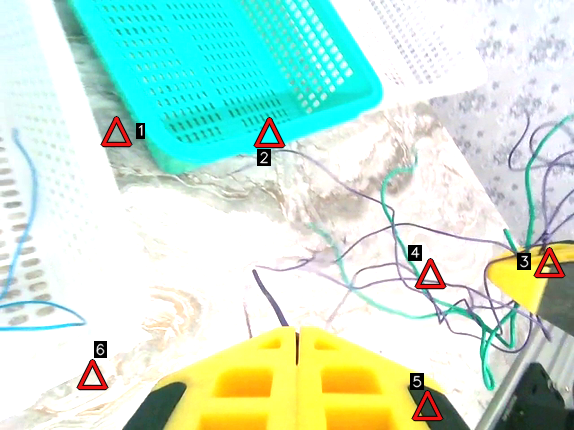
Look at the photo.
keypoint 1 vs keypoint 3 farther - Keypoint 1
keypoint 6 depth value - 26 centimeters
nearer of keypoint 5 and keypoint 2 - Keypoint 5
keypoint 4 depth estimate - 47 centimeters
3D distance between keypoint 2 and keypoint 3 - 22 centimeters
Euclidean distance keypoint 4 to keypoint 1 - 41 centimeters
